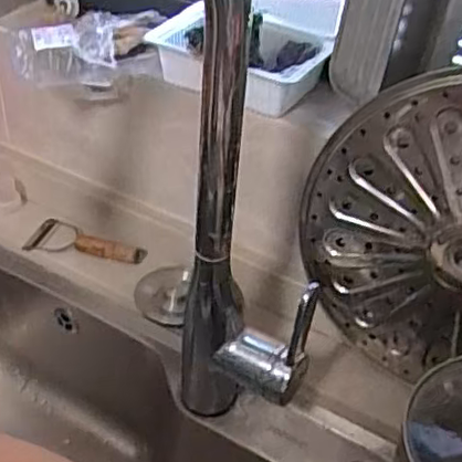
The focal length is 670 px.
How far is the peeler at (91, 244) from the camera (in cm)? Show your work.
Endpoints: (28, 237), (145, 252)
Actual size ≈ 13.3 cm
Size in the image = √((145 − 28)² + (252 − 237)²) = 118 px
Distance from the camera = focal length × actual size ÷ size in the image = 670 × 13.3 ÷ 118 = 75.5 cm
